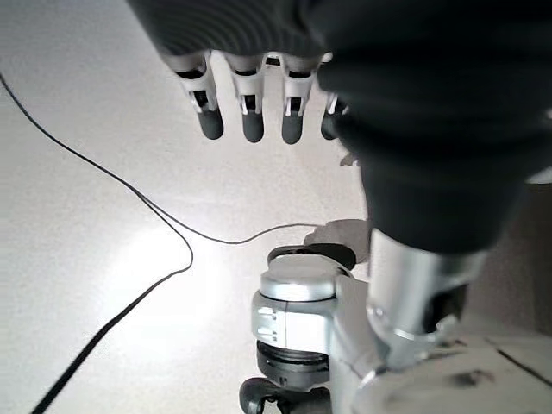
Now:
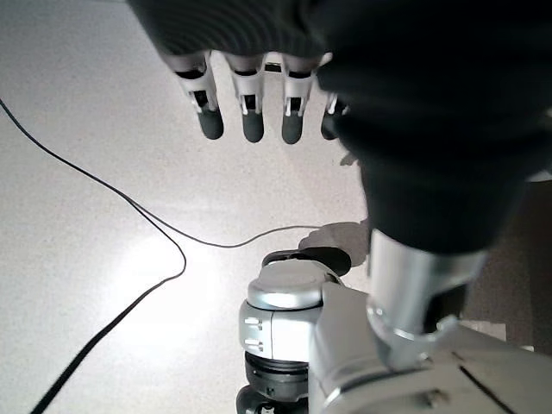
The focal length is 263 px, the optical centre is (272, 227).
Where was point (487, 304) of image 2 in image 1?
[489, 303]
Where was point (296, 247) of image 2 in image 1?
[301, 243]
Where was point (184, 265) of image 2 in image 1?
[191, 258]
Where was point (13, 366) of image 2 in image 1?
[19, 353]
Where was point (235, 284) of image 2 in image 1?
[241, 278]
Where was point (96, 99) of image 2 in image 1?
[104, 89]
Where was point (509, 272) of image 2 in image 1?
[512, 273]
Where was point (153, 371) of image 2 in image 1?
[158, 361]
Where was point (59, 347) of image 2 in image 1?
[65, 335]
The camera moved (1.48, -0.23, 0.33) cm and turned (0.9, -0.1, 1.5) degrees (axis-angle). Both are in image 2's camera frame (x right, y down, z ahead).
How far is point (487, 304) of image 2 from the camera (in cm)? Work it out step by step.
Same point in image 1: (489, 303)
Lens distortion: small
With the camera's turn undone = (489, 303) rotated by (-0.9, 0.1, -1.5) degrees = (493, 302)
Disparity in x = 493 - 487 = 6 px, too small to triangulate
Depth ~ 60.4 cm
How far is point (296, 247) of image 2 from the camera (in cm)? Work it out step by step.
Same point in image 1: (301, 243)
Lens distortion: small
With the camera's turn undone = (301, 243) rotated by (-0.9, 0.1, -1.5) degrees = (302, 246)
Disparity in x = 302 - 296 = 6 px, too small to triangulate
Depth ~ 63.1 cm
